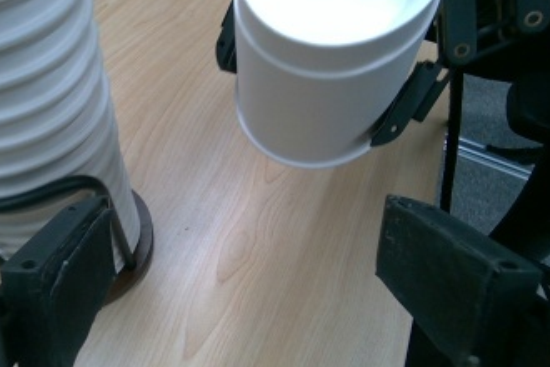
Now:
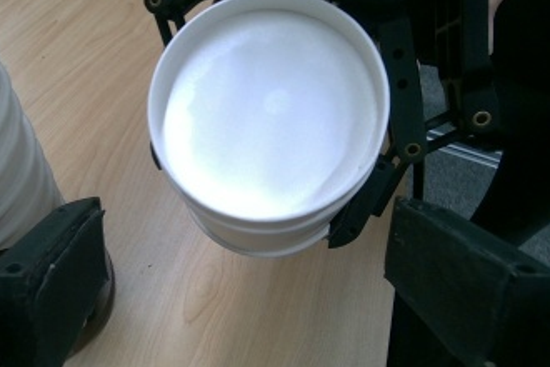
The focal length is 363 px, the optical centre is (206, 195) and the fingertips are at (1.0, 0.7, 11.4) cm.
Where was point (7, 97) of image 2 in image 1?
[94, 45]
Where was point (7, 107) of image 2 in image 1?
[92, 55]
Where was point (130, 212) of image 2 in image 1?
[171, 180]
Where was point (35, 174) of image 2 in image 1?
[106, 118]
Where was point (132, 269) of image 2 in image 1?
[170, 230]
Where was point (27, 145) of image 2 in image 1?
[102, 92]
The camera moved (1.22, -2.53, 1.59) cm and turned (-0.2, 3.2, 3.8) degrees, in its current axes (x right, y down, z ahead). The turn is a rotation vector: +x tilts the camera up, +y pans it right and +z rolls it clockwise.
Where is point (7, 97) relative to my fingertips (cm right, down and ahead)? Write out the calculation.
Match in image 1: (94, 45)
Lens distortion: small
With the camera's turn undone = (94, 45) rotated by (0.2, -3.2, -3.8) degrees = (61, 49)
Parallax in x = 61 - 7 = 54 px
Pixels from centre = 61 - 206 = -145 px
Depth = (focal length · move right - pixels from centre · move ahead) / parallax = (363 · 1.22 - (-145) · 1.59) / 54 = (442.86 - (-230.55)) / 54 = 673.41 / 54 = 12.5 cm
Right of the camera = (x - centre x) · depth / focal length = (7 - 206) · 12.5 / 363 = -6.9 cm
Down from the camera = (y - centre y) · depth / focal length = (97 - 195) · 12.5 / 363 = -3.4 cm
From the fingertips = (right, down, depth) - fingertips = (-6.9, -3.4, 12.5) - (1.0, 0.7, 11.4) = (-7.9, -4.1, 1.1) cm
Is that point where the fingertips would close? no
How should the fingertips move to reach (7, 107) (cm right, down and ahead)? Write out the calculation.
Match in image 1: (92, 55)
Lens distortion: small
With the camera's turn undone = (92, 55) rotated by (0.2, -3.2, -3.8) degrees = (60, 59)
Parallax in x = 60 - 7 = 53 px
Pixels from centre = 60 - 206 = -146 px
Depth = (focal length · move right - pixels from centre · move ahead) / parallax = (363 · 1.22 - (-146) · 1.59) / 53 = (442.86 - (-232.14)) / 53 = 675 / 53 = 12.7 cm
Right of the camera = (x - centre x) · depth / focal length = (7 - 206) · 12.7 / 363 = -7.0 cm
Down from the camera = (y - centre y) · depth / focal length = (107 - 195) · 12.7 / 363 = -3.1 cm
From the fingertips = (right, down, depth) - fingertips = (-7.0, -3.1, 12.7) - (1.0, 0.7, 11.4) = (-8.0, -3.8, 1.3) cm
Is that point where the fingertips would close? no
